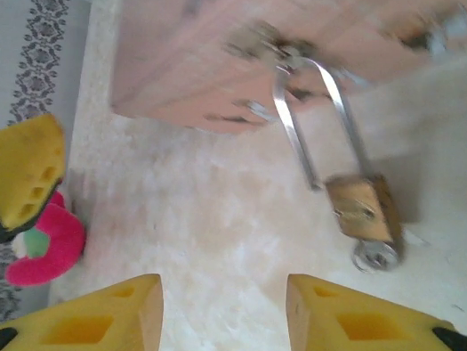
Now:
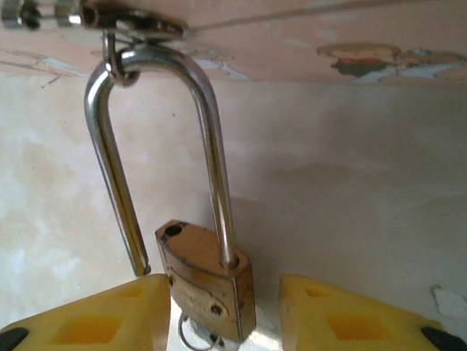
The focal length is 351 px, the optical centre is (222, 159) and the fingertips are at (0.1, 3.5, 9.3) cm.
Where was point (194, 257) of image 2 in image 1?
[344, 184]
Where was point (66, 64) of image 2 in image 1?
[262, 107]
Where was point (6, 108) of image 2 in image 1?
[227, 157]
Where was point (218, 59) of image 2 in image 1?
[341, 67]
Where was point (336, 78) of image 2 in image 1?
[420, 59]
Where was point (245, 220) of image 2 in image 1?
[389, 171]
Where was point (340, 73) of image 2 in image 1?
[418, 52]
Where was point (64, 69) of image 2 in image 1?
[261, 114]
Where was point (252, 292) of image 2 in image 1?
[391, 199]
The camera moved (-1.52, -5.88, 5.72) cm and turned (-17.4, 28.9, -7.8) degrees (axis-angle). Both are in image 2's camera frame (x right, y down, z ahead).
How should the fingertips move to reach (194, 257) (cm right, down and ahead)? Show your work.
Same point in image 1: (344, 184)
Lens distortion: small
With the camera's turn undone = (344, 184) rotated by (17.4, -28.9, 7.8) degrees = (165, 79)
Disparity in y = 79 − 257 = -178 px
Pixels from centre = 79 − 159 = -80 px
Depth = (focal length × move down − pixels from centre × move ahead) ÷ disparity = (351 × (-5.88) − (-80) × 5.72) ÷ (-178) = (-2063.88 − (-457.6)) ÷ (-178) = -1606.28 ÷ (-178) = 9.0 cm
Right of the camera = (x − centre x) × depth ÷ focal length = (194 − 222) × 9.0 ÷ 351 = -0.7 cm
Down from the camera = (y − centre y) × depth ÷ focal length = (257 − 159) × 9.0 ÷ 351 = 2.5 cm
Offset = (right, down, depth) − fingertips = (-0.7, 2.5, 9.0) − (0.1, 3.5, 9.3) = (-0.8, -1.0, -0.3) cm
Would the fingertips close on that exact spot? maybe
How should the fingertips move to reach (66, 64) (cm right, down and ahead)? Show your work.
Same point in image 1: (262, 107)
Lens distortion: small
With the camera's turn undone = (262, 107) rotated by (17.4, -28.9, 7.8) degrees = (88, -28)
Disparity in y = -28 − 64 = -92 px
Pixels from centre = -28 − 159 = -187 px
Depth = (focal length × move down − pixels from centre × move ahead) ÷ disparity = (351 × (-5.88) − (-187) × 5.72) ÷ (-92) = (-2063.88 − (-1069.64)) ÷ (-92) = -994.24 ÷ (-92) = 10.8 cm
Right of the camera = (x − centre x) × depth ÷ focal length = (66 − 222) × 10.8 ÷ 351 = -4.8 cm
Down from the camera = (y − centre y) × depth ÷ focal length = (64 − 159) × 10.8 ÷ 351 = -2.9 cm
Offset = (right, down, depth) − fingertips = (-4.8, -2.9, 10.8) − (0.1, 3.5, 9.3) = (-4.9, -6.4, 1.5) cm
Would the fingertips close on that exact spot? no
